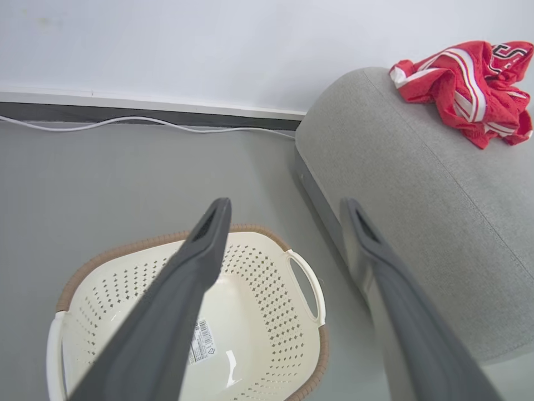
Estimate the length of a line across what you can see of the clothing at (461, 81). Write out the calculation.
Actual span ≈ 12.1 cm
Opposite edges: (461, 130), (462, 43)
Span in the image = √((462 − 461)² + (130 − 43)²) = 87 px
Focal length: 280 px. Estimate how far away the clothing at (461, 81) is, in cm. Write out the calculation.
Distance = focal length × actual span ÷ span in the image = 280 × 12.1 ÷ 87 = 38.9 cm
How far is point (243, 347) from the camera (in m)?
0.401
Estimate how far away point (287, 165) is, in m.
0.667
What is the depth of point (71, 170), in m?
0.427
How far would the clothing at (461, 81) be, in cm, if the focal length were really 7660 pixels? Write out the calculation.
Distance = focal length × actual span ÷ span in the image = 7660 × 12.1 ÷ 87 = 1065.4 cm
